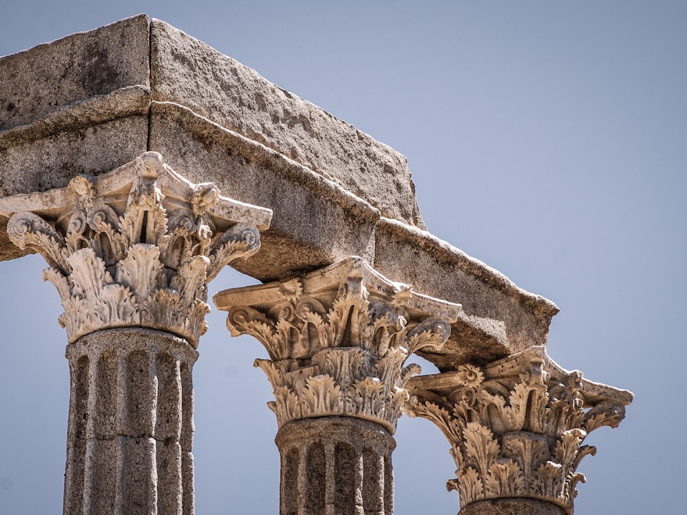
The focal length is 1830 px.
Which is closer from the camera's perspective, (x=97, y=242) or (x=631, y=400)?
(x=97, y=242)

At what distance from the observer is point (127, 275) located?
17624 millimetres

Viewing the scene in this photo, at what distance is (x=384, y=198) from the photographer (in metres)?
21.3

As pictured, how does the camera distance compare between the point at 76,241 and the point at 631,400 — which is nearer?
the point at 76,241

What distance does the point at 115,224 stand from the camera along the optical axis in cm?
1773

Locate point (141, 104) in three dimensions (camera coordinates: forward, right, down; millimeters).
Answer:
(18084, -2001, -1515)

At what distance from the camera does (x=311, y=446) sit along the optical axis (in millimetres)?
20037

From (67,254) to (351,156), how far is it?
164 inches

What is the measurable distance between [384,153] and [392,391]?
2936 mm

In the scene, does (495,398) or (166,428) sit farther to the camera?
(495,398)

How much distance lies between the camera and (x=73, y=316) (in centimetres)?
1788

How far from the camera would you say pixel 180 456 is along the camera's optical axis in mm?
17279

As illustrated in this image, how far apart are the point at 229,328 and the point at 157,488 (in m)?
4.13

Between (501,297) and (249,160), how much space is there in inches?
201

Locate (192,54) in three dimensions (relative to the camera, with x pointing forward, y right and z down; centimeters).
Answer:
(1884, -155, -209)

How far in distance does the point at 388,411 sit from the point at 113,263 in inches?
161

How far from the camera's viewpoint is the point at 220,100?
19.0 m

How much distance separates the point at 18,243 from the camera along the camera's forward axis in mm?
18241

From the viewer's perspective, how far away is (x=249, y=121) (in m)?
19.3

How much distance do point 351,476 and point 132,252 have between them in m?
3.94

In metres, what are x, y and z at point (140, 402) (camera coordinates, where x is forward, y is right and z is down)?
(17.28, -1.92, 1.37)
